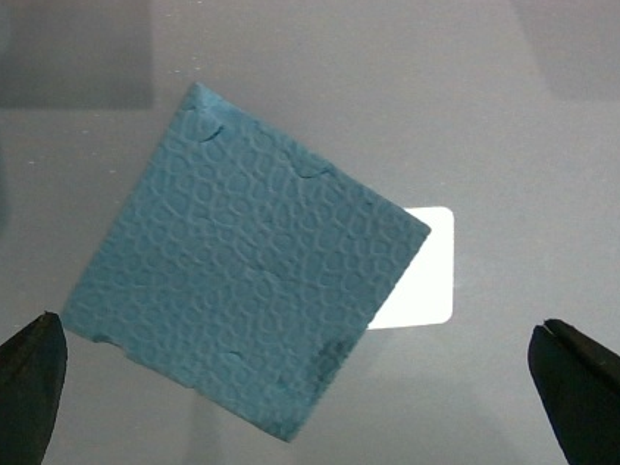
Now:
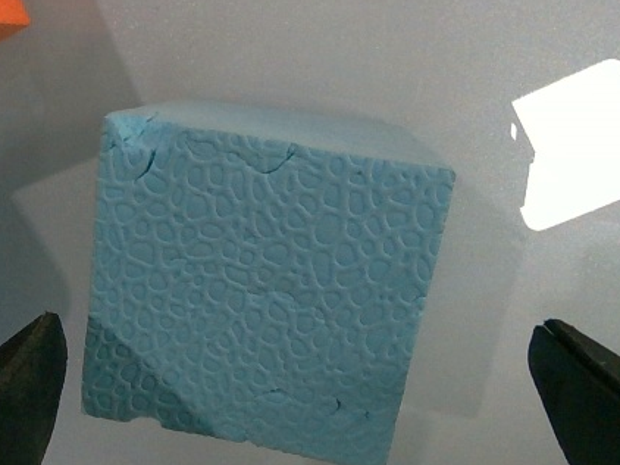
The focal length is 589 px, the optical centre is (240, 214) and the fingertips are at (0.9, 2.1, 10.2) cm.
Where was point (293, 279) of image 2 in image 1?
[287, 267]
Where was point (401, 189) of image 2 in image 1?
[393, 227]
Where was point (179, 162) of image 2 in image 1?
[241, 143]
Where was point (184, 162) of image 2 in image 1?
[244, 144]
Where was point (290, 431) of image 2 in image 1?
[233, 390]
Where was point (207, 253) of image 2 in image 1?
[229, 223]
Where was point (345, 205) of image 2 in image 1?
[349, 224]
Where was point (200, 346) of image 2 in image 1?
[189, 296]
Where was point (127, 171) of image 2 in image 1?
[195, 132]
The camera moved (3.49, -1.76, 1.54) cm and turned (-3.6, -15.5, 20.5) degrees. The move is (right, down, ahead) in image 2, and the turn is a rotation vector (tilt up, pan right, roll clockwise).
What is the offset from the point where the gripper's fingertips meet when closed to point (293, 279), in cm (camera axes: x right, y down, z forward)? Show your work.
Match in image 1: (287, 267)
Lens distortion: small
Corrected for the turn = (287, 267) rotated by (3.6, 15.5, -20.5) degrees = (462, 182)
Parallax in x = 462 − 293 = 169 px
Pixels from centre = 462 − 240 = 222 px
Depth = (focal length × move right − pixels from centre × move ahead) / parallax = (589 × 3.49 − 222 × 1.54) / 169 = (2055.61 − 341.88) / 169 = 1713.73 / 169 = 10.1 cm
Right of the camera = (x − centre x) × depth / focal length = (293 − 240) × 10.1 / 589 = 0.9 cm
Down from the camera = (y − centre y) × depth / focal length = (279 − 214) × 10.1 / 589 = 1.1 cm
Offset = (right, down, depth) − fingertips = (0.9, 1.1, 10.1) − (0.9, 2.1, 10.2) = (0.0, -1.0, -0.1) cm
Between the fingers? maybe
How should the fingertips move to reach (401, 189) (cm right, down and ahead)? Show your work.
Match in image 1: (393, 227)
Lens distortion: small
Corrected for the turn = (393, 227) rotated by (3.6, 15.5, -20.5) degrees = (565, 98)
Parallax in x = 565 − 401 = 164 px
Pixels from centre = 565 − 240 = 325 px
Depth = (focal length × move right − pixels from centre × move ahead) / parallax = (589 × 3.49 − 325 × 1.54) / 164 = (2055.61 − 500.5) / 164 = 1555.11 / 164 = 9.5 cm
Right of the camera = (x − centre x) × depth / focal length = (401 − 240) × 9.5 / 589 = 2.6 cm
Down from the camera = (y − centre y) × depth / focal length = (189 − 214) × 9.5 / 589 = -0.4 cm
Offset = (right, down, depth) − fingertips = (2.6, -0.4, 9.5) − (0.9, 2.1, 10.2) = (1.7, -2.5, -0.7) cm
Between the fingers? no
